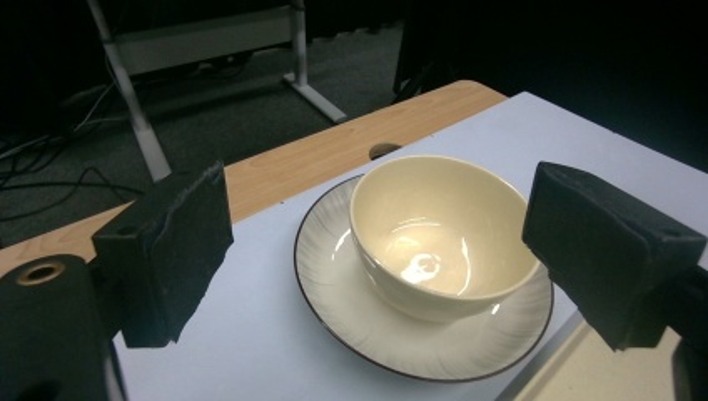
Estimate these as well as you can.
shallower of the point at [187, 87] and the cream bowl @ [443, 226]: cream bowl @ [443, 226]
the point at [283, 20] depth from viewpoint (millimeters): 1592
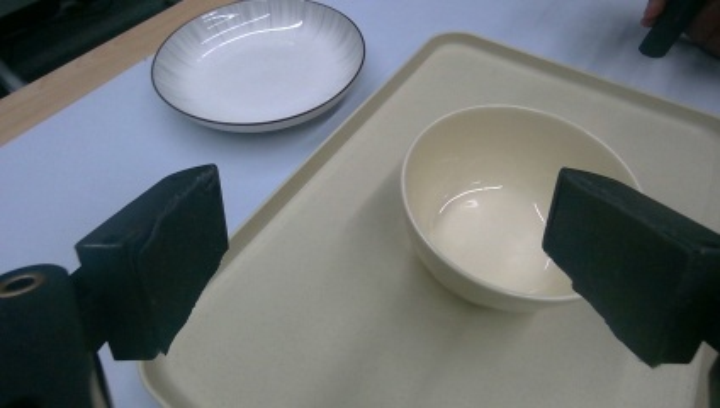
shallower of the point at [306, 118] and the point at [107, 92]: point at [306, 118]
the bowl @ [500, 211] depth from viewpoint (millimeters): 254
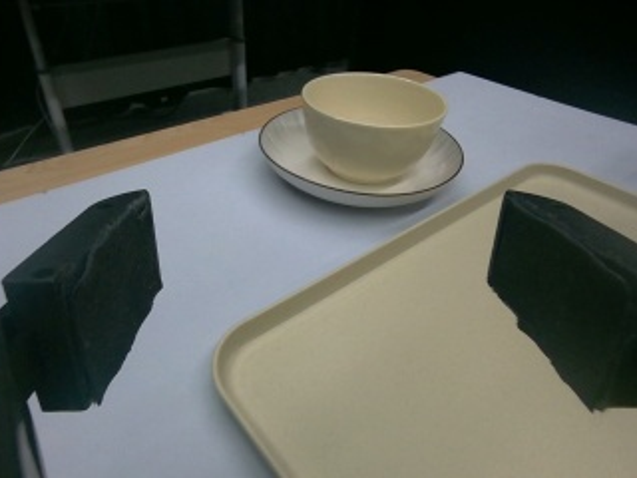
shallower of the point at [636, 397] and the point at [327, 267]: point at [636, 397]
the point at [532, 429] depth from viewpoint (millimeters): 216
